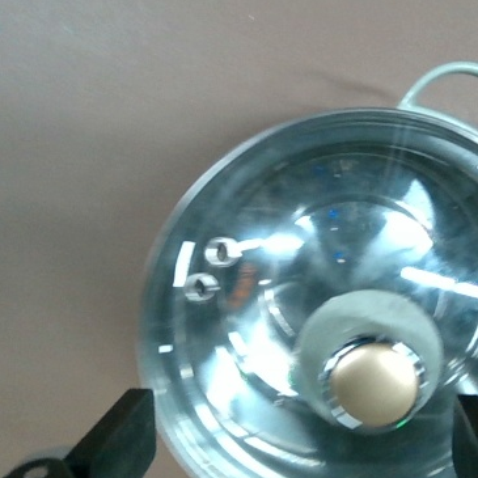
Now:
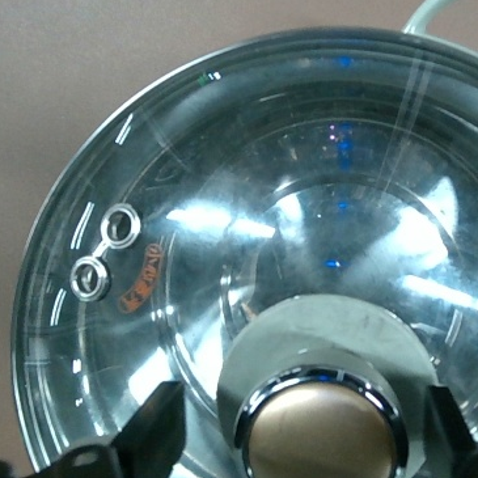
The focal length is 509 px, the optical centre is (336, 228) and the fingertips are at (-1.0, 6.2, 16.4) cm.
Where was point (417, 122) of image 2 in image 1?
[404, 156]
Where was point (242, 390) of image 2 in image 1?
[318, 356]
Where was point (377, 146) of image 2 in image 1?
[376, 172]
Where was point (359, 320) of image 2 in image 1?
[388, 304]
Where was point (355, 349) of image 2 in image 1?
[386, 323]
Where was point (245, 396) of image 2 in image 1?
[323, 357]
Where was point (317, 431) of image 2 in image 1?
[371, 375]
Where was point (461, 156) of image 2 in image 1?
[437, 177]
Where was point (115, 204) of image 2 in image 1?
[213, 237]
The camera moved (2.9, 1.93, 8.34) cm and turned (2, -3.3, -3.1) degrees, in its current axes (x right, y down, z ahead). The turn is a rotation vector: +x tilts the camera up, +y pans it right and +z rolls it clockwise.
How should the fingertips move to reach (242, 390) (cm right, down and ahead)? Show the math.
Match in image 1: (318, 356)
Lens distortion: small
Corrected for the turn = (318, 356) rotated by (-2, 3.3, 3.1) degrees = (340, 375)
Shift in x = 340 − 242 = 98 px
Pixels from centre = 340 − 336 = 4 px
Depth = (focal length × move right − pixels from centre × move ahead) ÷ shift = (509 × 2.9 − 4 × 8.34) ÷ 98 = (1476.1 − 33.36) ÷ 98 = 1442.74 ÷ 98 = 14.7 cm
Right of the camera = (x − centre x) × depth ÷ focal length = (242 − 336) × 14.7 ÷ 509 = -2.7 cm
Down from the camera = (y − centre y) × depth ÷ focal length = (390 − 228) × 14.7 ÷ 509 = 4.7 cm
Offset = (right, down, depth) − fingertips = (-2.7, 4.7, 14.7) − (-1.0, 6.2, 16.4) = (-1.7, -1.5, -1.7) cm
Between the fingers? maybe
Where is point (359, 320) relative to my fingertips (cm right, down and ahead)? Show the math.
Match in image 1: (388, 304)
Lens distortion: small
Corrected for the turn = (388, 304) rotated by (-2, 3.3, 3.1) degrees = (413, 326)
Shift in x = 413 − 359 = 54 px
Pixels from centre = 413 − 336 = 77 px
Depth = (focal length × move right − pixels from centre × move ahead) ÷ shift = (509 × 2.9 − 77 × 8.34) ÷ 54 = (1476.1 − 642.18) ÷ 54 = 833.92 ÷ 54 = 15.4 cm
Right of the camera = (x − centre x) × depth ÷ focal length = (359 − 336) × 15.4 ÷ 509 = 0.7 cm
Down from the camera = (y − centre y) × depth ÷ focal length = (320 − 228) × 15.4 ÷ 509 = 2.8 cm
Offset = (right, down, depth) − fingertips = (0.7, 2.8, 15.4) − (-1.0, 6.2, 16.4) = (1.7, -3.4, -1.0) cm
Between the fingers? no
